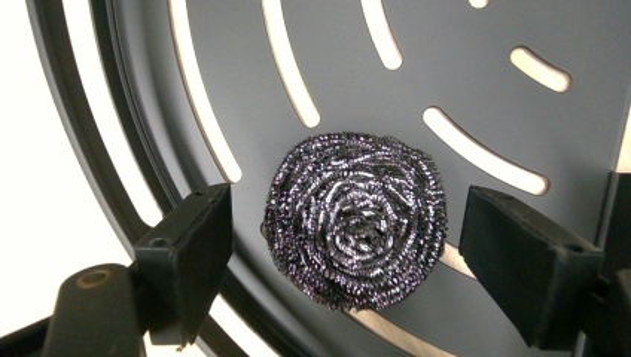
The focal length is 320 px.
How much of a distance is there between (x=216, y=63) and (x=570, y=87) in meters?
0.146

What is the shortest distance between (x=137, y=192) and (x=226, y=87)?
63 millimetres

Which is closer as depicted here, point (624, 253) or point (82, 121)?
point (624, 253)

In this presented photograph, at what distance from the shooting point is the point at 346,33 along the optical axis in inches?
5.30

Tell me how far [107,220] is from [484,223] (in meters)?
0.154

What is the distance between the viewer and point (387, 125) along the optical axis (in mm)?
135

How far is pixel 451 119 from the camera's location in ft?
0.435

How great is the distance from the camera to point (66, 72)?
0.145 m

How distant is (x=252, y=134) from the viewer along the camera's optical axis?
0.140 meters

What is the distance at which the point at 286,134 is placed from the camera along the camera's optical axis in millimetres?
139

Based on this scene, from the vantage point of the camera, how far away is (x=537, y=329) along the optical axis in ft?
0.230

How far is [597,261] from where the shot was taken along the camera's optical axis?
0.063 metres

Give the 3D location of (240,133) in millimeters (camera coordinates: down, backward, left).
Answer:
(-20, -140, 32)

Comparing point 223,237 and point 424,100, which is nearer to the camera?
point 223,237

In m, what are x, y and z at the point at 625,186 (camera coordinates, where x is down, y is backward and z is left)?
(0.003, -0.123, -0.119)

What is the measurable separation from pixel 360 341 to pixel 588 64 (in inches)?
5.76

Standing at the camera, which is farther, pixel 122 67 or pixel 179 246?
pixel 122 67
